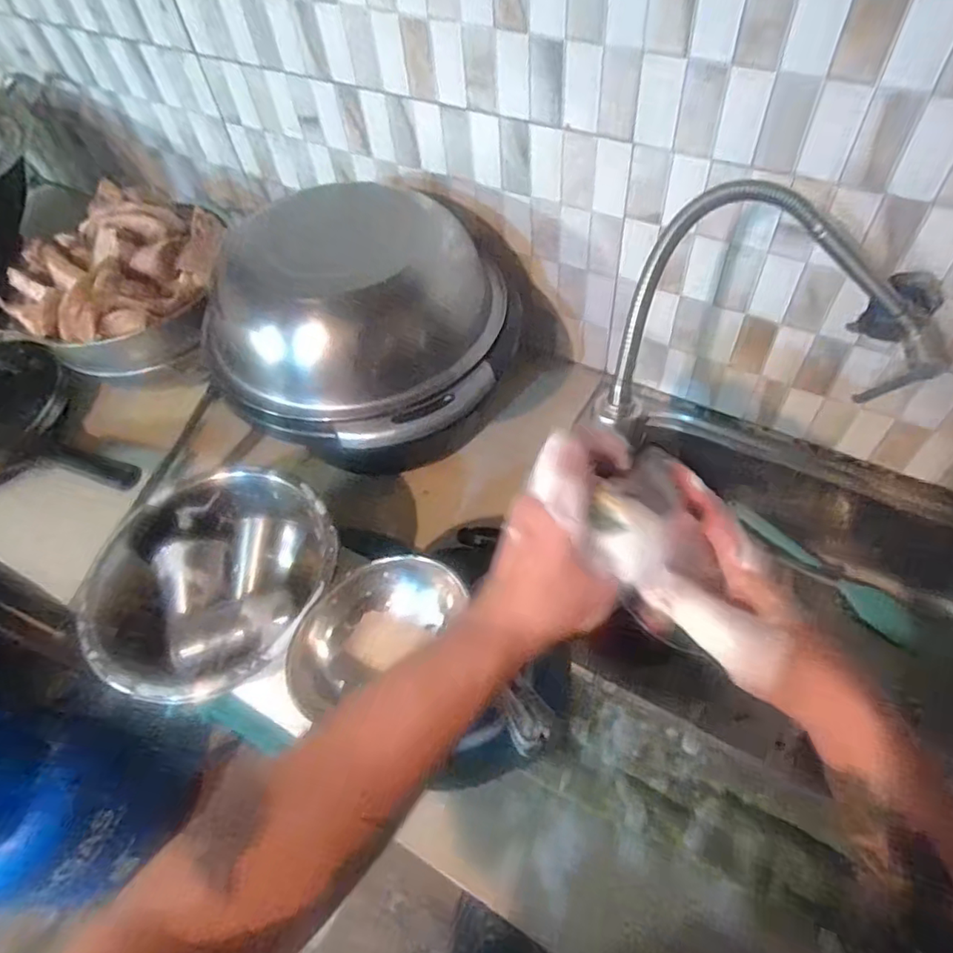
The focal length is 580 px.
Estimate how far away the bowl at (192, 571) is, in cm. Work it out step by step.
Edges: (277, 473), (127, 696)
True size ≈ 28.0 cm
Size in pixels = √((277 − 127)² + (696 − 473)²) = 269 px
Distance = focal length × true size ÷ size in pixels = 580 × 28.0 ÷ 269 = 60.4 cm
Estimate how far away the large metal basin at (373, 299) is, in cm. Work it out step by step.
Edges: (204, 311), (509, 311)
True size ≈ 33.0 cm
Size in pixels = 509 − 204 = 305 px
Distance = focal length × true size ÷ size in pixels = 580 × 33.0 ÷ 305 = 62.8 cm
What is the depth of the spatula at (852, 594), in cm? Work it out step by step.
Edges: (733, 508), (916, 631)
True size ≈ 29.0 cm
Size in pixels = √((916 − 733)² + (631 − 508)²) = 220 px
Distance = focal length × true size ÷ size in pixels = 580 × 29.0 ÷ 220 = 76.5 cm
